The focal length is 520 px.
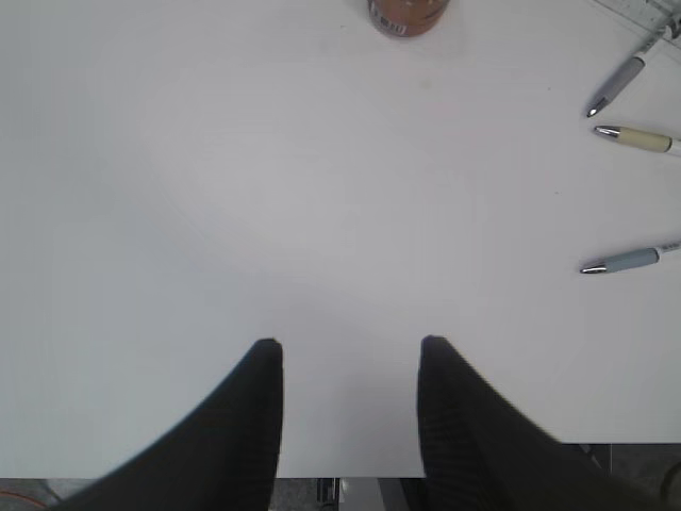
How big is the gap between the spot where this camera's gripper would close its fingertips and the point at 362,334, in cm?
26.4

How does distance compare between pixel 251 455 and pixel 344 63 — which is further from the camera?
pixel 344 63

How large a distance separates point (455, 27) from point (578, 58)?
9.4 cm

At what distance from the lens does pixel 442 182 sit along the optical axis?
386mm

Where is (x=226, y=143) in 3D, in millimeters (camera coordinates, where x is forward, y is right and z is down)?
(379, -83, -69)

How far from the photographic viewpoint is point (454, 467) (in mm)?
90

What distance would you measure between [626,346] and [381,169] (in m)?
0.223

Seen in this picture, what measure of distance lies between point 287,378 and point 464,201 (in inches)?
7.19

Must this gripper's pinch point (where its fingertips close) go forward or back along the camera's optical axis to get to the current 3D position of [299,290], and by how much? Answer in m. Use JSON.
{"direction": "forward", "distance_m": 0.260}

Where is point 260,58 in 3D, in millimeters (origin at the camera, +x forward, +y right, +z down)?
(382, -58, -131)

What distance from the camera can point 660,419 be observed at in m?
0.391

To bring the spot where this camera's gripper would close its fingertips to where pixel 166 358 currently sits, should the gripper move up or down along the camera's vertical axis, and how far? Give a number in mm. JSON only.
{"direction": "down", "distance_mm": 53}

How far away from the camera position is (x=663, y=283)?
392 mm

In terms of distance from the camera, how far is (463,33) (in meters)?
0.388

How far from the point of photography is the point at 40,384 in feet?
1.221

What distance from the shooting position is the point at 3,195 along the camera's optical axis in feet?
1.221

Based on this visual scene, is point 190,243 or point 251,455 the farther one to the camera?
point 190,243

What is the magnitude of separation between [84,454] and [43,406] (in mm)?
45

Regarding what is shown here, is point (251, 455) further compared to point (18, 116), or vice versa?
point (18, 116)

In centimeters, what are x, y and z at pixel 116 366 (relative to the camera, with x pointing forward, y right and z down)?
(37.4, -15.9, 9.0)

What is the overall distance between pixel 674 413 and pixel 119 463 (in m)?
0.405

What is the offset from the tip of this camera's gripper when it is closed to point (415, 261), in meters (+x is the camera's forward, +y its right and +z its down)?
(0.264, 0.053, -0.015)

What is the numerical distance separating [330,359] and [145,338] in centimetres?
13.3

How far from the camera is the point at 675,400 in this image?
39.2cm

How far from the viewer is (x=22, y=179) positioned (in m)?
0.373
